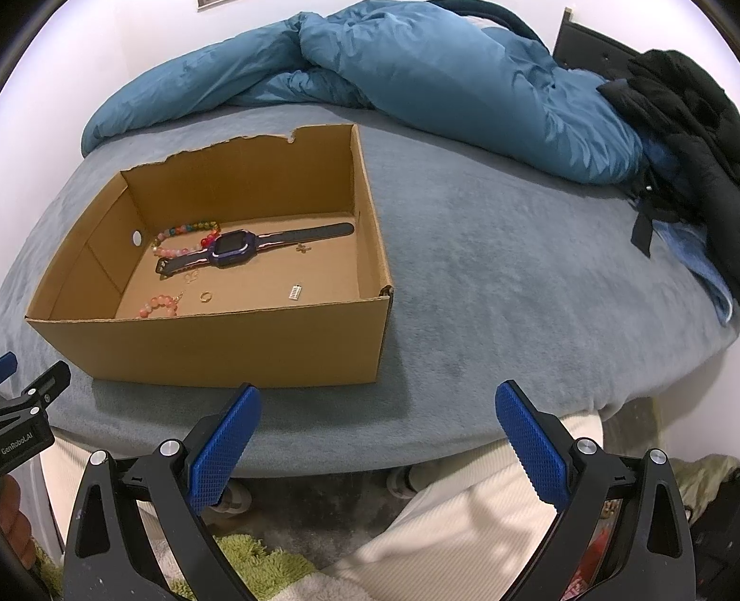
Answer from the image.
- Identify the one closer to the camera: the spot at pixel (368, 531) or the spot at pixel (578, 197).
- The spot at pixel (578, 197) is in front.
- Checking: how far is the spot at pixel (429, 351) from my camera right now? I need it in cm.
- Approximately 23 cm.
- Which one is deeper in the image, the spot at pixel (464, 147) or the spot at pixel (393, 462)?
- The spot at pixel (464, 147) is deeper.
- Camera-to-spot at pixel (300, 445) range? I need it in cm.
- I'd estimate 19 cm.
